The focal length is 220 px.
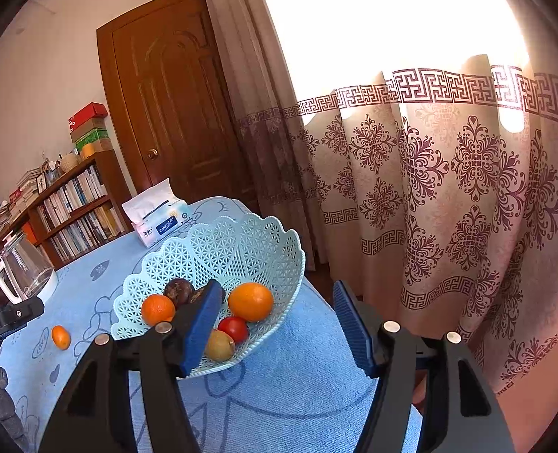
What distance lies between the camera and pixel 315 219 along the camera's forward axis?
1099 millimetres

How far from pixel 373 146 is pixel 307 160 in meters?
0.551

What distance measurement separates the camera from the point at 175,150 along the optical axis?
4.063 feet

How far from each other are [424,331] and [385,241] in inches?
11.04

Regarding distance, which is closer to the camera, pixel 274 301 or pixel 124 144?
pixel 274 301

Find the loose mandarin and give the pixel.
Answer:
(60, 337)

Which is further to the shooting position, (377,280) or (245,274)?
(377,280)

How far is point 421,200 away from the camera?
0.953ft

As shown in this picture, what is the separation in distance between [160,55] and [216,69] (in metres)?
0.403

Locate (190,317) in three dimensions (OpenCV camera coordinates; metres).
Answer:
(-0.036, 0.037, 0.081)

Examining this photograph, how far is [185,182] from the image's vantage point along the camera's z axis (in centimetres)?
132.8

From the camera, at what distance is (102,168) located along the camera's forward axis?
0.949 m

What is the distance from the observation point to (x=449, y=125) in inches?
8.81

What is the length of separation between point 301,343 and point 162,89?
149.6 cm

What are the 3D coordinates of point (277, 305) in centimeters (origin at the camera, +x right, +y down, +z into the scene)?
(-0.1, 7.3, 19.8)

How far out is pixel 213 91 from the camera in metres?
1.160

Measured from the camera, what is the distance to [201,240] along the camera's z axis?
29.1 centimetres

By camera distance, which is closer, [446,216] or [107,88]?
[446,216]

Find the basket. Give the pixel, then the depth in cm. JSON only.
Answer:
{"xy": [241, 243], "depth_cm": 28.1}
